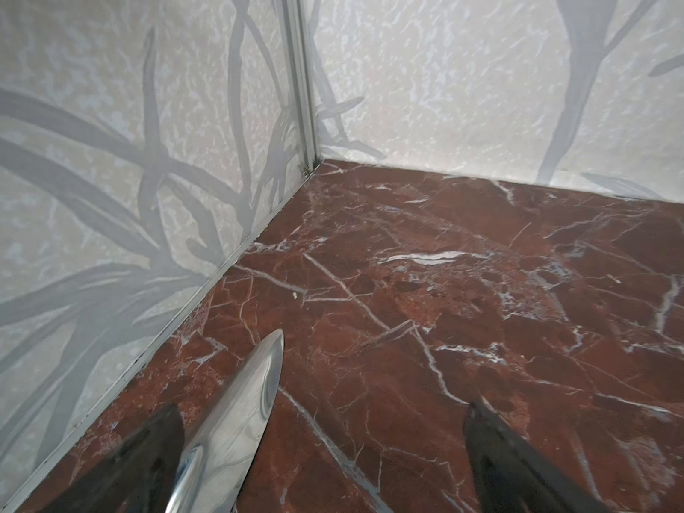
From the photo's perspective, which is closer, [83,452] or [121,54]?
[83,452]

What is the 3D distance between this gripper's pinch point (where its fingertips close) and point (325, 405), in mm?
153

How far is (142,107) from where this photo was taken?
276mm

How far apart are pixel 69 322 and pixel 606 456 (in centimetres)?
44.1

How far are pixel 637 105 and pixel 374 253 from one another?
36.1 centimetres

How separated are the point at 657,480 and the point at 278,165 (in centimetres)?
52.3

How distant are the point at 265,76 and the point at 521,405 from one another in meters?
0.484

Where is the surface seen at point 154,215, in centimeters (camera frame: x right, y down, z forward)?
(-21.3, -4.3, 31.2)

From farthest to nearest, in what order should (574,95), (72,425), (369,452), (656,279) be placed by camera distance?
(574,95), (656,279), (72,425), (369,452)

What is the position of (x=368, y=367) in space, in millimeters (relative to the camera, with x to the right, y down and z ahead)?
(22, 91, 254)

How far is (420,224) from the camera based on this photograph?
38.5 centimetres

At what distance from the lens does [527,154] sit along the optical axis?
17.65 inches

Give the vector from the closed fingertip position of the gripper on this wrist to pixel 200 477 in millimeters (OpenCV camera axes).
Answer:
(-86, 86, 90)

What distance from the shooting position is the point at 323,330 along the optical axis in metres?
0.281

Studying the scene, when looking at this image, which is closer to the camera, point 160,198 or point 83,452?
point 83,452

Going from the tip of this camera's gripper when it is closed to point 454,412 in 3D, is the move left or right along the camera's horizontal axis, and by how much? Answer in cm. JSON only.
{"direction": "right", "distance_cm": 9.2}

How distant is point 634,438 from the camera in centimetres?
21.2

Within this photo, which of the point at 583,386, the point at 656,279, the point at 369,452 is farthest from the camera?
the point at 656,279

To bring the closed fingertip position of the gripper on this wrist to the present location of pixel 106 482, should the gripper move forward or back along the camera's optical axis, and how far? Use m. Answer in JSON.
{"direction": "back", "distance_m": 0.033}

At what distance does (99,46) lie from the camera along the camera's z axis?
234mm

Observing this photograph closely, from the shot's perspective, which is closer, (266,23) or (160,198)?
(160,198)

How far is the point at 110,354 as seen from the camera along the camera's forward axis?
11.58 inches

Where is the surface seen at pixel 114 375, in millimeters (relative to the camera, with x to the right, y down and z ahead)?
(-253, 124, 303)

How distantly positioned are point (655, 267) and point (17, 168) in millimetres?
581

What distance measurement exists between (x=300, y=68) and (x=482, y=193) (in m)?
0.332

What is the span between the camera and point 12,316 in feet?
0.707

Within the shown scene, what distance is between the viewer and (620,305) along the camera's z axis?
286 millimetres
